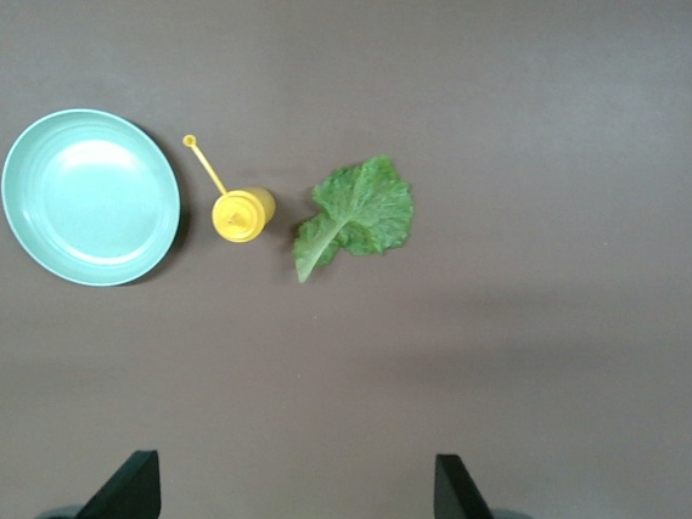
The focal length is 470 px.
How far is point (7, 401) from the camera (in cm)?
61.6
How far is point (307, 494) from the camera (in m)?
0.664
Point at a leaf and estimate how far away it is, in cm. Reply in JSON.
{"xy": [366, 201], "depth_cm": 55.1}
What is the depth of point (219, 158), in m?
0.551
